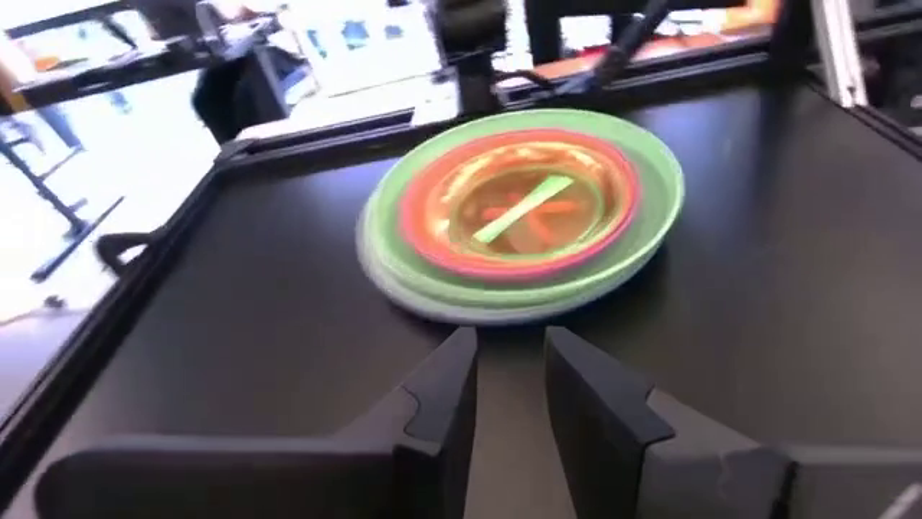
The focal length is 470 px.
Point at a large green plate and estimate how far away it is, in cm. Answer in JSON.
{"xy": [651, 202], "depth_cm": 36.5}
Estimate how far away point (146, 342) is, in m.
0.415
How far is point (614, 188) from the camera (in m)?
0.379
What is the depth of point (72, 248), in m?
2.456
